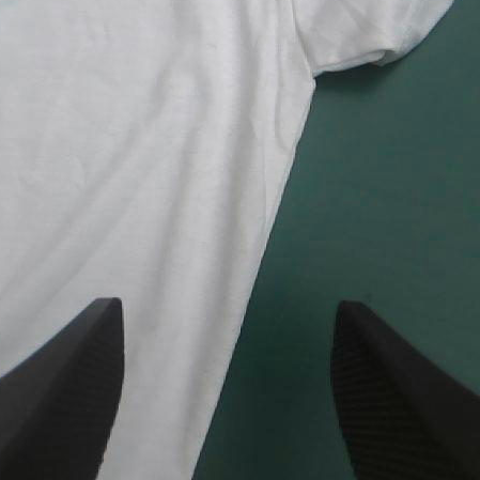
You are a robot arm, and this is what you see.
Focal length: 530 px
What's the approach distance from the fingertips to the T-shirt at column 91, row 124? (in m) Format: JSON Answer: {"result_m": 0.144}
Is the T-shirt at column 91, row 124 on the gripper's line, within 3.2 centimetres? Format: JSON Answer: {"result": false}
